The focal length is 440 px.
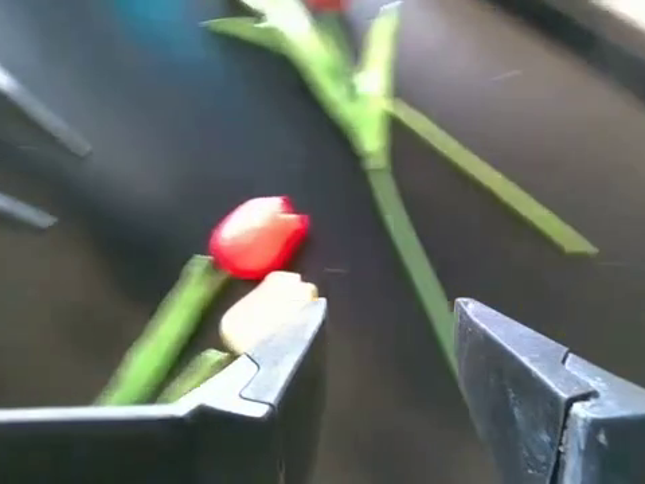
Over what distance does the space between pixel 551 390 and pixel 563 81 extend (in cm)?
25.1

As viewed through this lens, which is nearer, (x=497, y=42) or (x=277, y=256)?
(x=277, y=256)

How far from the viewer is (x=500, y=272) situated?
0.223 meters

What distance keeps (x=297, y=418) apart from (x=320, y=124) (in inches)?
8.75

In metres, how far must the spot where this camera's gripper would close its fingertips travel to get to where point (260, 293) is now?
0.119

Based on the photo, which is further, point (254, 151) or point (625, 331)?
point (254, 151)

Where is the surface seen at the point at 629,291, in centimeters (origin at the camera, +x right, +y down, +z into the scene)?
(15.7, 2.5, 20.9)

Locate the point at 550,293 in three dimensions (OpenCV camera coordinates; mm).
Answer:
(117, 27, 216)

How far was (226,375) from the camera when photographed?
0.068 meters

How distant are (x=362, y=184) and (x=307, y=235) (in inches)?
1.71

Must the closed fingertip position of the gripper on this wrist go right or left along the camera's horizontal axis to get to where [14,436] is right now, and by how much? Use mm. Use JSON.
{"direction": "left", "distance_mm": 44}

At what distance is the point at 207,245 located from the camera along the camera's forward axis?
0.255m

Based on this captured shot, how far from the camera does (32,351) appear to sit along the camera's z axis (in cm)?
25.3

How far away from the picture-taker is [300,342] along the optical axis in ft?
0.258

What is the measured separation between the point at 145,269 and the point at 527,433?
0.231 m

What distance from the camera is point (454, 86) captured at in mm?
262

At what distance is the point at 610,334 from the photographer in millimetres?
205

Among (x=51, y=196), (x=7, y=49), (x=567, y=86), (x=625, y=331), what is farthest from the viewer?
(x=7, y=49)

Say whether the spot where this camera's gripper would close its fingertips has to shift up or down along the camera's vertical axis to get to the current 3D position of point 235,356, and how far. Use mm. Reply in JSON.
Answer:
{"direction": "down", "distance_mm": 40}

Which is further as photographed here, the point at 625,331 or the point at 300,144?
the point at 300,144

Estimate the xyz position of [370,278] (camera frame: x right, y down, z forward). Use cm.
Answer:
(2.6, 2.0, 23.3)

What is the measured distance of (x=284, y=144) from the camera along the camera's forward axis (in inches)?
10.56

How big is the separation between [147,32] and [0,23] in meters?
0.117

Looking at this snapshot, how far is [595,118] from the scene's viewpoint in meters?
0.241

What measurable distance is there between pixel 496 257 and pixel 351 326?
8.5 centimetres

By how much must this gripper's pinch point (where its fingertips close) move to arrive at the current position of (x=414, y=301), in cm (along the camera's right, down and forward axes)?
(2.9, 1.3, 11.8)

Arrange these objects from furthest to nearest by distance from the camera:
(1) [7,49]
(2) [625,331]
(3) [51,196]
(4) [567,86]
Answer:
(1) [7,49], (3) [51,196], (4) [567,86], (2) [625,331]
